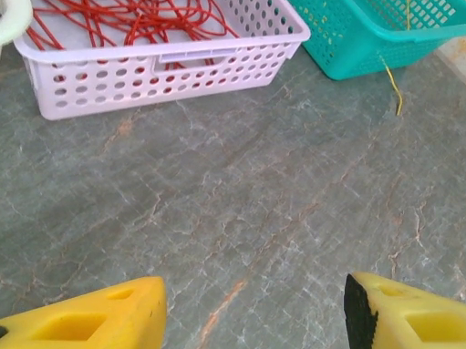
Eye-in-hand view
How big is the sideways gap from the hand to the teal basket at [361, 34], and which way?
Right by 114 mm.
Determine if the end effector, advanced 750 mm along its pointing direction, would still be short of the teal basket at [361, 34]. (Y/N)
N.
In this wrist-cam shot, should you move up or down to point straight at the teal basket at [361, 34]?
Up.
